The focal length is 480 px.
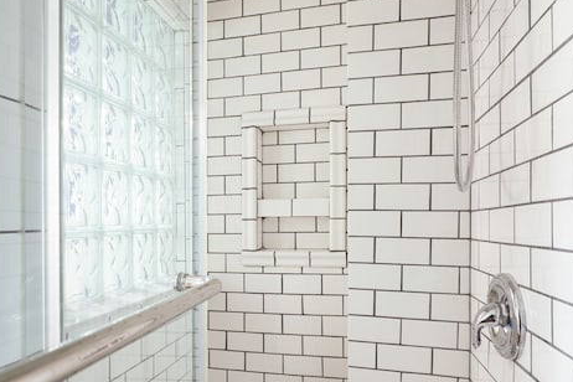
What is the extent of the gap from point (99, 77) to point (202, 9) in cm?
53

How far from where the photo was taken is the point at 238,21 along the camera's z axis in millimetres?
2228

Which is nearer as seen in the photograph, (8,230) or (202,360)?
(8,230)

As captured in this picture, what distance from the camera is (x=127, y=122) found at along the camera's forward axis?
2.60 ft

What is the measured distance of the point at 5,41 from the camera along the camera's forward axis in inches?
20.0

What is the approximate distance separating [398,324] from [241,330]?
91 cm

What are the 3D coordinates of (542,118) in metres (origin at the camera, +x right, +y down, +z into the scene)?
(0.44, -0.13, 0.86)

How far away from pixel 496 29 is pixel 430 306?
823 millimetres

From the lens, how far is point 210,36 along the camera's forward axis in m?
2.25

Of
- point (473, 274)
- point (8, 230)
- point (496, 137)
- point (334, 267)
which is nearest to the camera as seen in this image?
point (8, 230)

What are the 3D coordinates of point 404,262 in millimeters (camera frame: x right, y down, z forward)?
(370, 223, 1533)

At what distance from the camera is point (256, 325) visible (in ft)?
7.22

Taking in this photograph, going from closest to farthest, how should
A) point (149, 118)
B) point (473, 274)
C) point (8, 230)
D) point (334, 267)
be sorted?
point (8, 230) → point (149, 118) → point (473, 274) → point (334, 267)

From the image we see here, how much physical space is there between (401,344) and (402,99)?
2.52 feet

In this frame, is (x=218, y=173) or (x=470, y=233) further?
(x=218, y=173)

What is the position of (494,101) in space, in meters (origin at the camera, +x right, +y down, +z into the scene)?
(0.50, -0.22, 1.19)

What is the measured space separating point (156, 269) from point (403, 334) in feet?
3.01

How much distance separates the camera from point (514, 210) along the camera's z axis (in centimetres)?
103

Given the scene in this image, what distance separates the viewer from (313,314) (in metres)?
2.14

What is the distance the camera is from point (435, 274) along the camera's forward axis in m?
1.51

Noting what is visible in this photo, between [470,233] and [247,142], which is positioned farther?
[247,142]

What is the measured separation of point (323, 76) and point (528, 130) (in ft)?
4.27

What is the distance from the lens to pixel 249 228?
217cm
